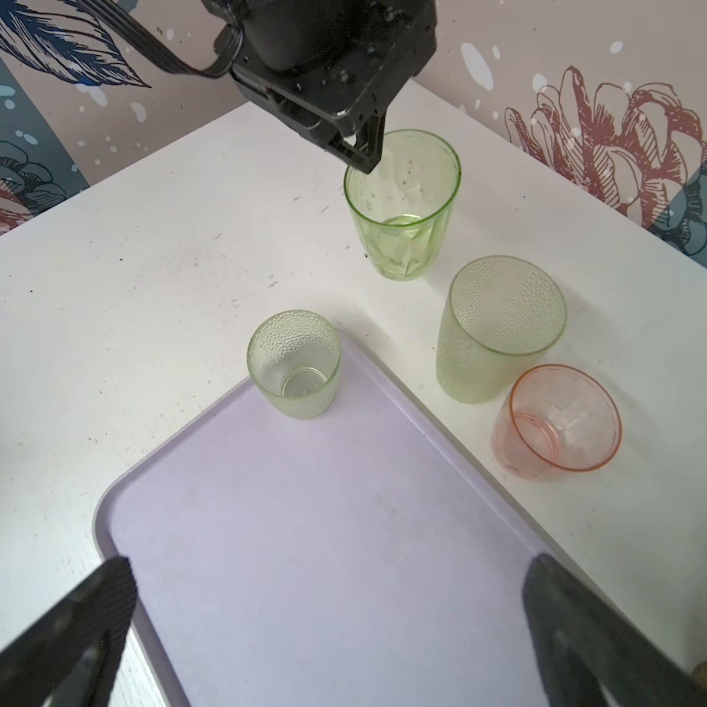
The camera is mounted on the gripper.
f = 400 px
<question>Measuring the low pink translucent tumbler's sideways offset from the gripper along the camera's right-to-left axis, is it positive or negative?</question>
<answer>negative</answer>
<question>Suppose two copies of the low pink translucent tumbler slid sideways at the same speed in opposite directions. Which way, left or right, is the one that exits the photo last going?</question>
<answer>left</answer>
